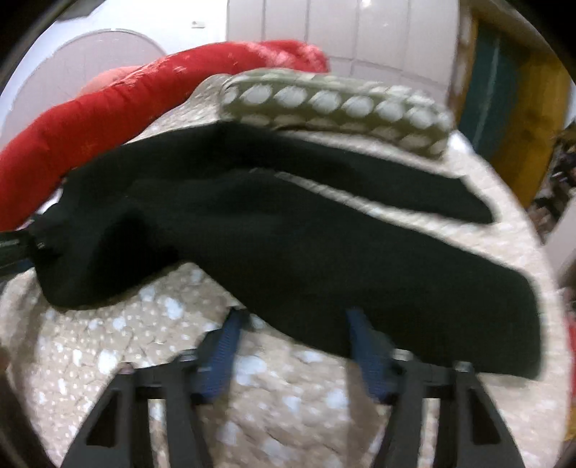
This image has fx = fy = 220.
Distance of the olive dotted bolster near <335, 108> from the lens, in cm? 26.7
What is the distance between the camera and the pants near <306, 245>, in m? 0.144
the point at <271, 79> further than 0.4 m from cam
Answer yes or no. No
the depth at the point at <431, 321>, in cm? 11.6
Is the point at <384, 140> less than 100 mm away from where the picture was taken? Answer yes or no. No
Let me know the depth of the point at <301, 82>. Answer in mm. 258
